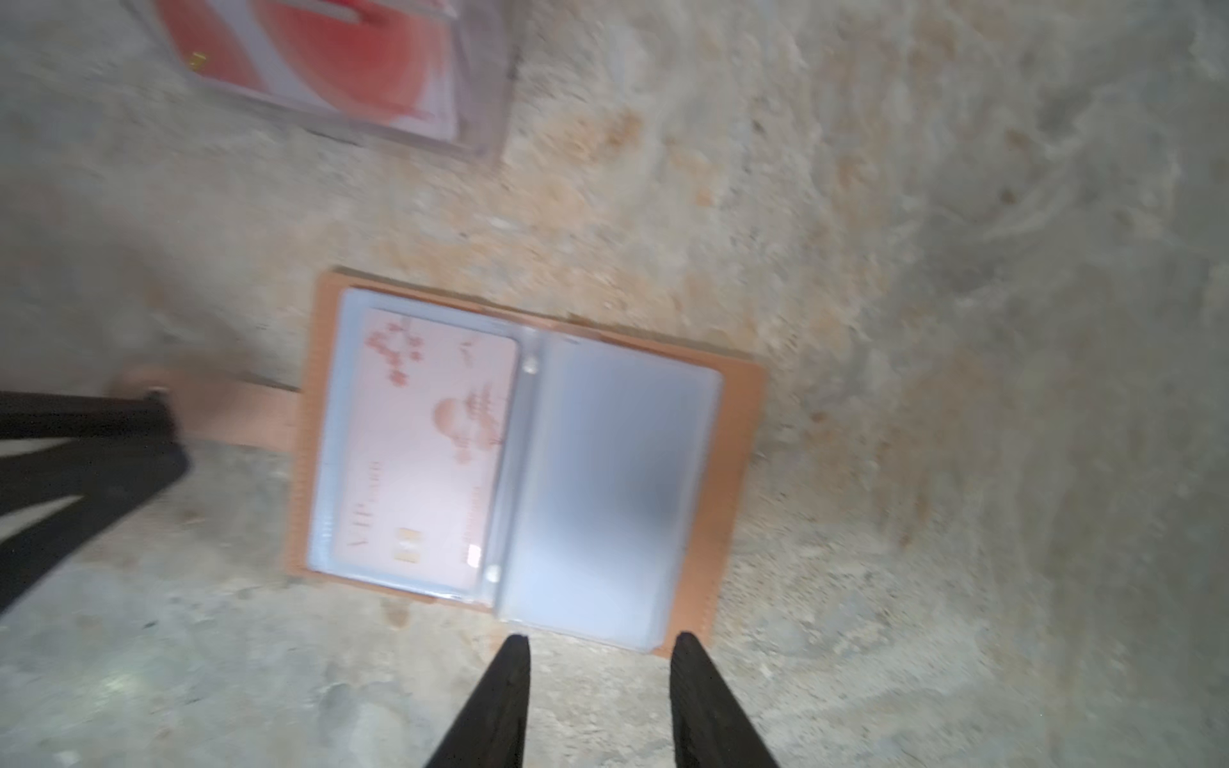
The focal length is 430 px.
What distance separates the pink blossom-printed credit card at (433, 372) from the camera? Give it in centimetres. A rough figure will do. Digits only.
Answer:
16
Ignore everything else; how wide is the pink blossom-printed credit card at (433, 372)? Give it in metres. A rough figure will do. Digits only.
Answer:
0.06
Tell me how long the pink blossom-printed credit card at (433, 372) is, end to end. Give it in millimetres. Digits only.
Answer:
88
